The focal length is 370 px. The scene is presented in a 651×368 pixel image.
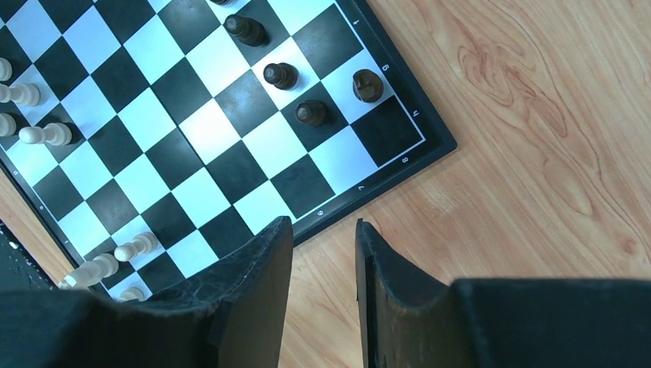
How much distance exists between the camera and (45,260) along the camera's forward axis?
1.023 feet

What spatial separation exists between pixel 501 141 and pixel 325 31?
0.410 feet

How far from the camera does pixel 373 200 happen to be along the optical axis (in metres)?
0.25

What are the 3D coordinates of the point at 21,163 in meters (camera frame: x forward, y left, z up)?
(0.277, 0.224, 0.015)

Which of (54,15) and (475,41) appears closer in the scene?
(475,41)

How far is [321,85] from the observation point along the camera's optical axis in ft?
0.73

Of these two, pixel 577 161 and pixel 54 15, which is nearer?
pixel 577 161

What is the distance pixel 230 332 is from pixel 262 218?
180 mm

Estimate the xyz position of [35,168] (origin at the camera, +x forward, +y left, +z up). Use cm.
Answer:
(27.6, 21.2, 1.1)

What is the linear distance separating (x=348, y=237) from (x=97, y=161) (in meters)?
0.18

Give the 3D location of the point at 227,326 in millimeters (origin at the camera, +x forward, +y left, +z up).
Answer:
(68, 18, -26)

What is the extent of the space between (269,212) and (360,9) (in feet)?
0.45

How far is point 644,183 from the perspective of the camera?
21.2 centimetres

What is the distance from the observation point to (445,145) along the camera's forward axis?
0.711 feet

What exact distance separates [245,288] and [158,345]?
0.105 ft

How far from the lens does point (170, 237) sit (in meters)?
0.27

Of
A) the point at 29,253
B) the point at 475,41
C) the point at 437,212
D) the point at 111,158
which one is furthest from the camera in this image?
the point at 29,253

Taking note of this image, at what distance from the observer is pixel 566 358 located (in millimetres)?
29

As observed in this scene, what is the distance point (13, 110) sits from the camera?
26.9cm

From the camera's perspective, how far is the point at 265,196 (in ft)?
0.80

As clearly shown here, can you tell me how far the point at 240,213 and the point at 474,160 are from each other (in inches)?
6.11

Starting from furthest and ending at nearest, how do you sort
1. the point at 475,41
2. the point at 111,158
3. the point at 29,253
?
the point at 29,253 > the point at 111,158 > the point at 475,41

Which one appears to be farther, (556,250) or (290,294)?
(290,294)
